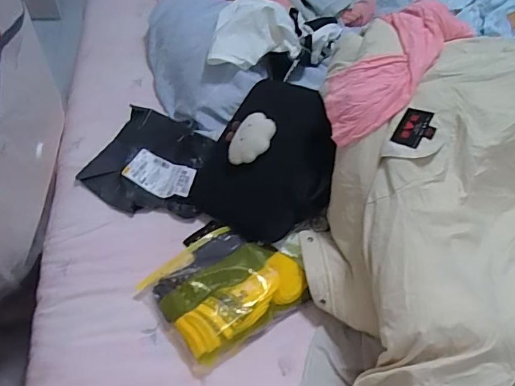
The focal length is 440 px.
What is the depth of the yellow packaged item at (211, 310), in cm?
77.9
